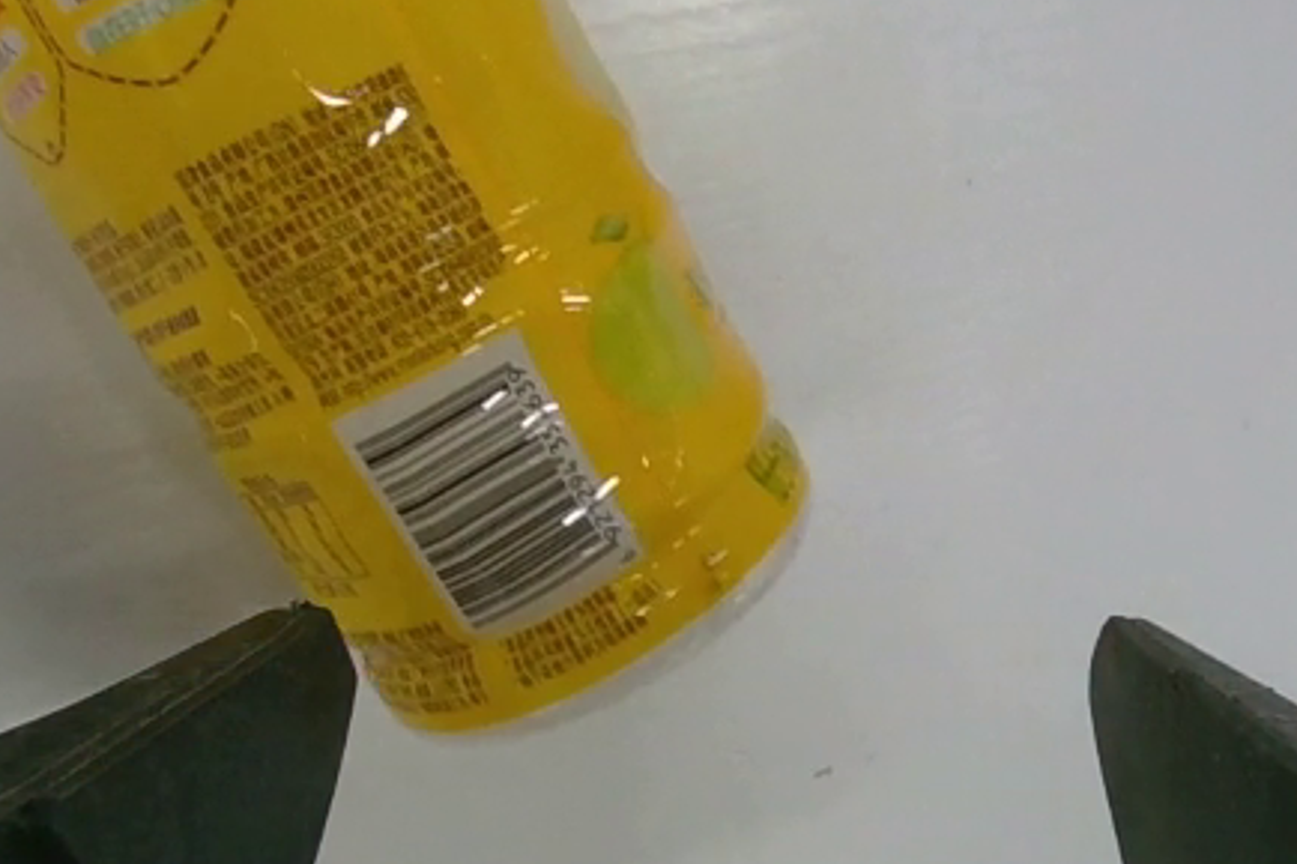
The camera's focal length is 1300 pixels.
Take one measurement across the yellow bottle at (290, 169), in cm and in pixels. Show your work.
True size ≈ 6.4 cm
Edge pixels: (95, 283), (568, 10)
Size in the image = √((568 − 95)² + (283 − 10)²) = 546 px
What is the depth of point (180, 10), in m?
0.127
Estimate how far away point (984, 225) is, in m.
0.268
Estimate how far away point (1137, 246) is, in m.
0.293
